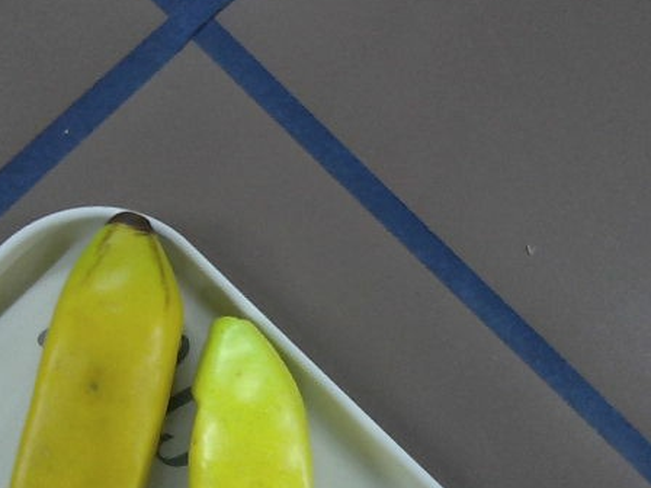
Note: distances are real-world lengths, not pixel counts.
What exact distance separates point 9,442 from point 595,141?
202 millimetres

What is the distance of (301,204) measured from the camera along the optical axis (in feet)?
0.676

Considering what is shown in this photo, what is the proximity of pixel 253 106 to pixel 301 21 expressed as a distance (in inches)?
1.27

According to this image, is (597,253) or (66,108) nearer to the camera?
(66,108)

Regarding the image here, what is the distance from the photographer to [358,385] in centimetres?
20.2

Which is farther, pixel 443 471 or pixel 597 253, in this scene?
pixel 597 253

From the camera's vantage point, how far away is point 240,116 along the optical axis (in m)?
0.206

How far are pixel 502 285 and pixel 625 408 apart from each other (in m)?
0.056

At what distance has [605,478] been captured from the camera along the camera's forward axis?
8.38 inches

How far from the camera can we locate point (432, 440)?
204 millimetres

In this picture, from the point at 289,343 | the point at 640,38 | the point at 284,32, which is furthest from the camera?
the point at 640,38

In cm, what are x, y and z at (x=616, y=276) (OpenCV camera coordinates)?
(9.4, 1.1, 22.3)

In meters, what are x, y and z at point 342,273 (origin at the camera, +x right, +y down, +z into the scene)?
(0.005, 0.009, 0.206)

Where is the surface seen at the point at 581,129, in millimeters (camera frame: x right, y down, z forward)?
(84, -37, 228)

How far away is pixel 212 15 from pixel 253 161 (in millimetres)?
48

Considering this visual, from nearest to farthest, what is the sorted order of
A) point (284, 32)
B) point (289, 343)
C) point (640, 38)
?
point (289, 343), point (284, 32), point (640, 38)

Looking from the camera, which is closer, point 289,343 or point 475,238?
point 289,343

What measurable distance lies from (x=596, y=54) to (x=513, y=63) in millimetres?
30

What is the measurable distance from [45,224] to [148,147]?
0.038 metres

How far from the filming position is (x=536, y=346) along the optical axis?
0.704 ft

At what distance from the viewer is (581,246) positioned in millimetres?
222

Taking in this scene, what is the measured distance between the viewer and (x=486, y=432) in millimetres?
207

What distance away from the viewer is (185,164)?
201mm
